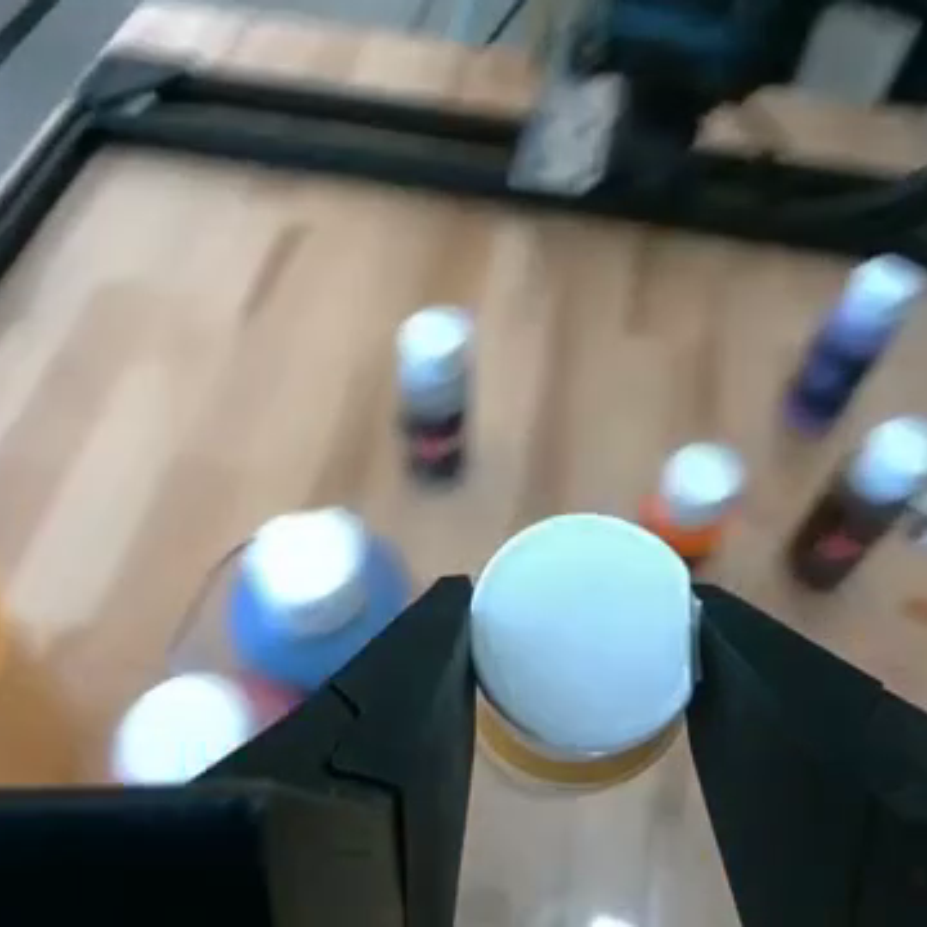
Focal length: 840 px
Given a maximum jaw aperture of 1 centimetre, is the white cap seen at (307, 549) too wide to be grasped between the jaws? (yes/no) Yes
With the gripper camera fixed, should the white cap seen at (307, 549) be shifted right or left to centre it horizontally? right
